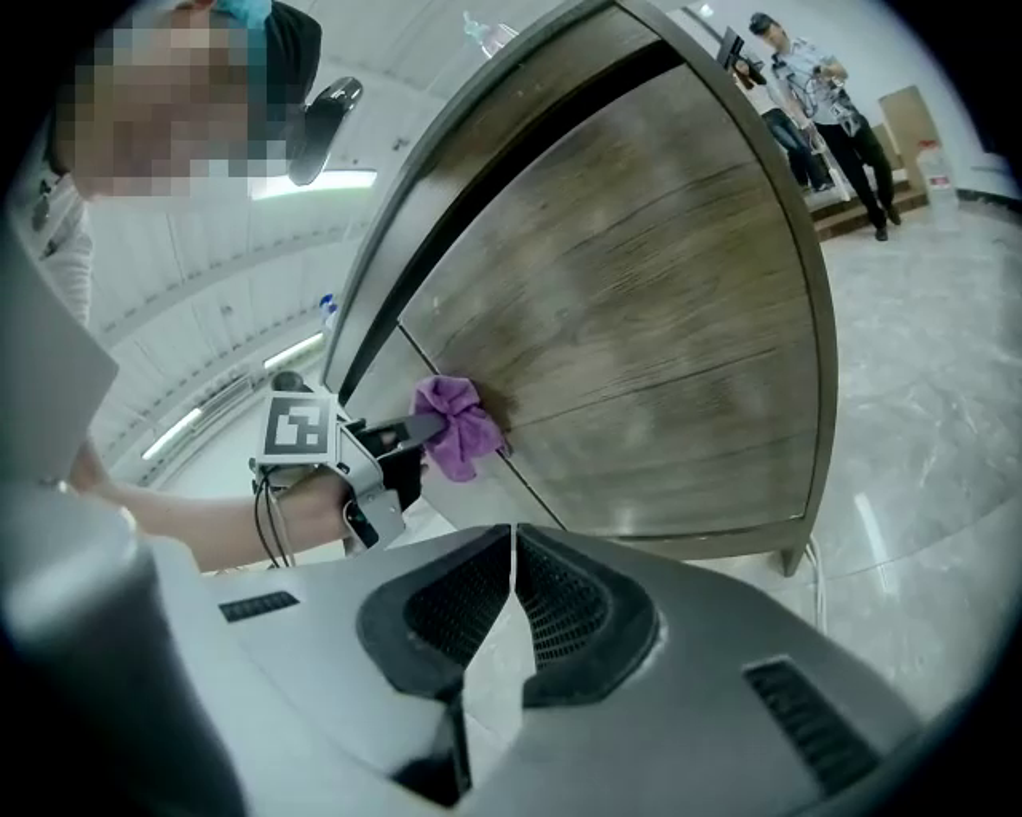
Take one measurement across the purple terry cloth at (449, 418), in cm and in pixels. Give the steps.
Actual size ≈ 11.2 cm
Opposite edges: (426, 378), (473, 457)
Size in pixels = sqrt((473 - 426)^2 + (457 - 378)^2) = 92 px
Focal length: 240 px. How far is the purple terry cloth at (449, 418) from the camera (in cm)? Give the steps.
Distance from the camera = focal length * actual size / size in pixels = 240 * 11.2 / 92 = 29.2 cm
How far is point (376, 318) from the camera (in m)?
0.281
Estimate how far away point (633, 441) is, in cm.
22.7
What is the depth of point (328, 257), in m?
2.443
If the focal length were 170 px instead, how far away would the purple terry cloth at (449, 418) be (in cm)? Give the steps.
Distance from the camera = focal length * actual size / size in pixels = 170 * 11.2 / 92 = 20.7 cm
